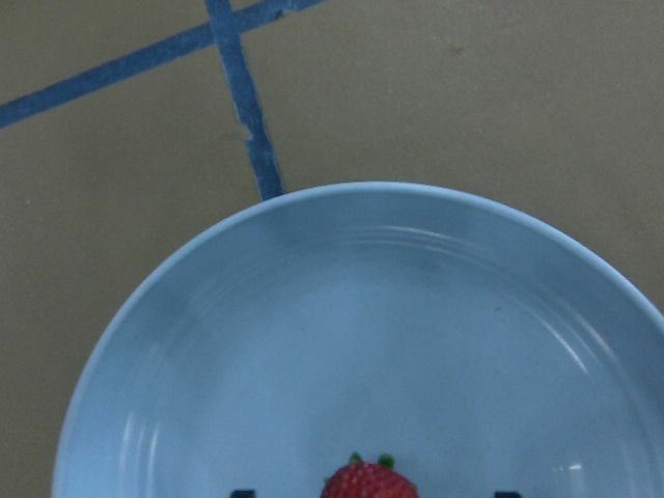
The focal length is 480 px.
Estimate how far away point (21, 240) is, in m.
0.195
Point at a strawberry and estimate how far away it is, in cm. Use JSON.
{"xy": [360, 479], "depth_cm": 15.1}
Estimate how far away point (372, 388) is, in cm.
16.1
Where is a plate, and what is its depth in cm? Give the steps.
Position in the image: (422, 324)
Opposite edges: (358, 184), (358, 450)
Span in the image = 450 − 184 = 266 px
Actual span ≈ 8.8 cm
Depth = focal length × actual span / span in the image = 480 × 8.8 / 266 = 15.9 cm
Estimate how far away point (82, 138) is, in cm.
19.5
